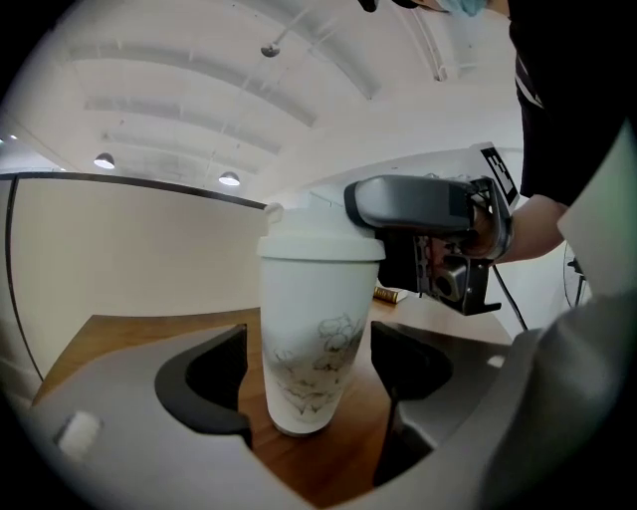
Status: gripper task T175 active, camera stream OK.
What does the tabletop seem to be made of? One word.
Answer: Wood
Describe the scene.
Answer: A pale lidded cup with line drawings on its side stands between the dark jaws of a gripper. On the right, a person in dark clothing holds a grey and black device near the top of the cup. Behind them are pale walls and a white ceiling with hanging lamps.
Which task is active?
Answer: The active task is T175.
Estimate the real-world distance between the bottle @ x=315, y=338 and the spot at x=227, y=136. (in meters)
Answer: My estimate is 4.64 meters.
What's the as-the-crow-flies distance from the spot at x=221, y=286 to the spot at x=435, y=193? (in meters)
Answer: Around 0.40 meters.
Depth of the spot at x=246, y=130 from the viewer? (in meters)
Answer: 2.91 meters, roughly.
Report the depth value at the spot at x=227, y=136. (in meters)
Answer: Approximately 2.87 meters.
